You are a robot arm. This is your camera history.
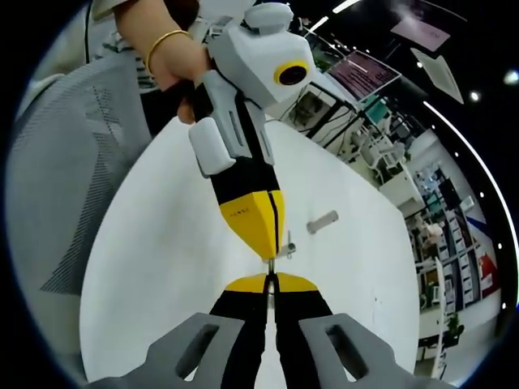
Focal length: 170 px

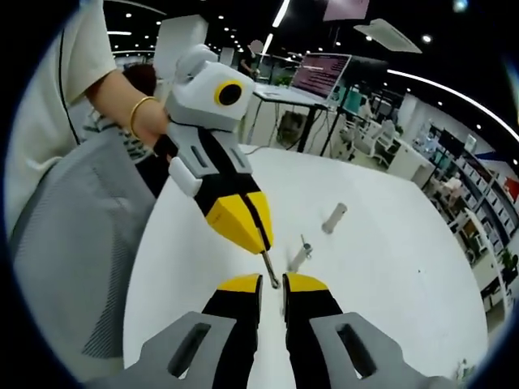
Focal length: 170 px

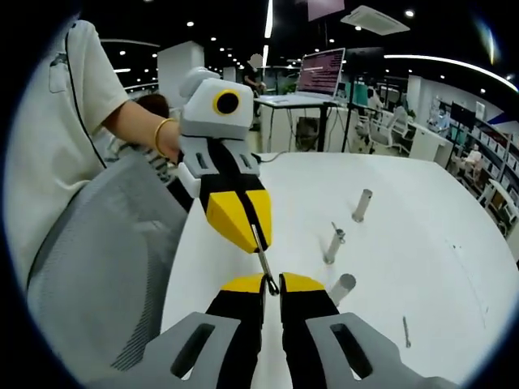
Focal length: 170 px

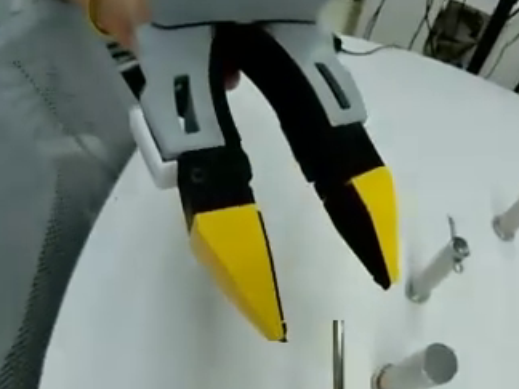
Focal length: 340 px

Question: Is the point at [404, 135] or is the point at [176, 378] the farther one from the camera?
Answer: the point at [404, 135]

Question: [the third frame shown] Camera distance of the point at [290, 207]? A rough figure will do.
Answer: 0.34 metres

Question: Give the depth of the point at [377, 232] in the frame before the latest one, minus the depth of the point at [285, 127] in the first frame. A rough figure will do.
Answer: -0.21 metres

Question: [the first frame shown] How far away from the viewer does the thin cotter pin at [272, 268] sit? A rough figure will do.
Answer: 0.12 metres

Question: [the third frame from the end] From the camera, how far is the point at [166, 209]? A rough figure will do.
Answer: 0.27 metres

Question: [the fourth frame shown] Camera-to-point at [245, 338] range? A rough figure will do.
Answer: 0.19 metres

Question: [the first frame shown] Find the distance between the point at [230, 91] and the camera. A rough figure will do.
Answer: 0.10 metres

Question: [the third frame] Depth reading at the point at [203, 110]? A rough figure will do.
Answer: 0.14 metres

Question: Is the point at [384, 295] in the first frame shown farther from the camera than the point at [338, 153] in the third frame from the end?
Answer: no

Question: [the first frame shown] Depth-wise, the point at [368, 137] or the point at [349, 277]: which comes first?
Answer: the point at [349, 277]

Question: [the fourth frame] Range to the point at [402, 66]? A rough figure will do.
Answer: 0.42 metres

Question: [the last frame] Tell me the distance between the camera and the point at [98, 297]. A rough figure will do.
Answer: 0.20 metres

